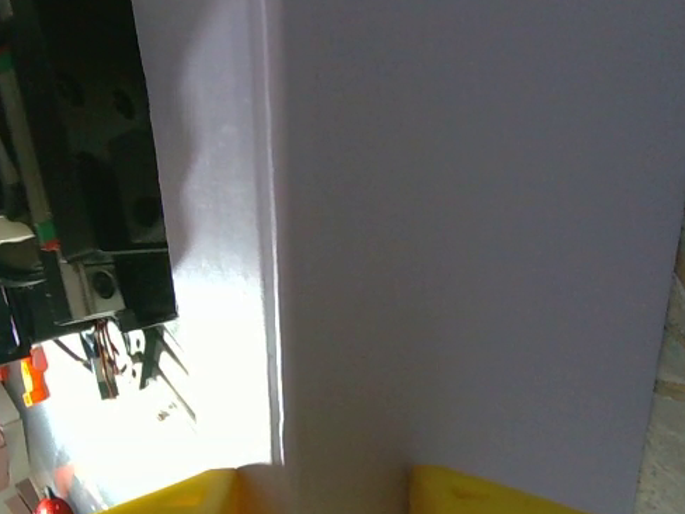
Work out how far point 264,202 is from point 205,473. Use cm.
about 4.4 centimeters
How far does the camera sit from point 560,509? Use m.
about 0.073 meters
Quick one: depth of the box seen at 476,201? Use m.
about 0.100 meters
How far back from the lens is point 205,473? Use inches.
about 3.3 inches
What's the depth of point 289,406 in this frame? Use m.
about 0.080 meters
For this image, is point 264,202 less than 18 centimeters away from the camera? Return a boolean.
true
